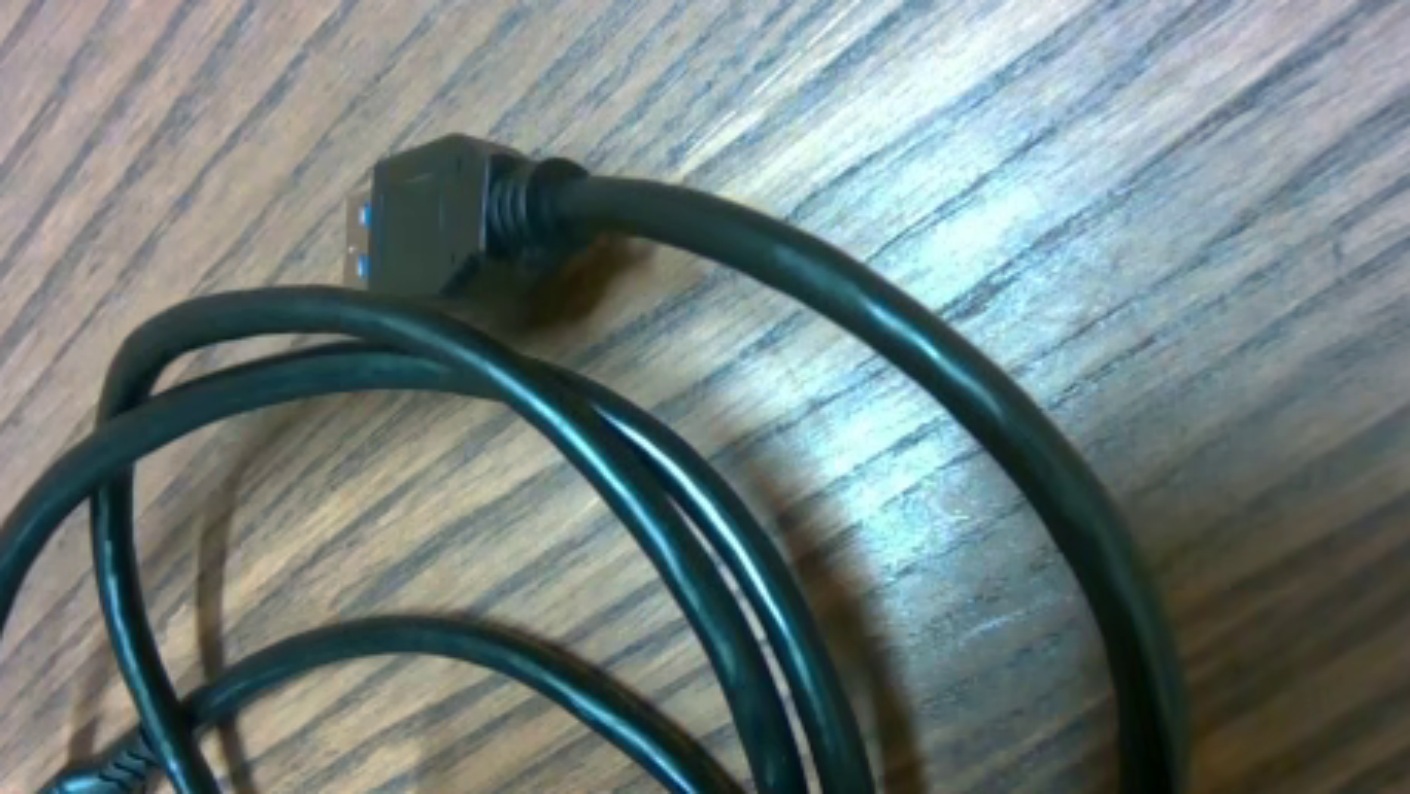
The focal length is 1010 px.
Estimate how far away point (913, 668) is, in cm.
10.7
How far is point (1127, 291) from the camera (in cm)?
9.7
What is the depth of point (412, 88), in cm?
12.2
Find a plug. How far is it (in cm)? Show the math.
Position in the image: (459, 239)
Endpoints: (463, 137), (463, 301)
Span in the image = 301 - 137 = 164 px
Real span ≈ 1.7 cm
Distance from the camera = focal length · real span / span in the image = 1010 · 1.7 / 164 = 10.5 cm
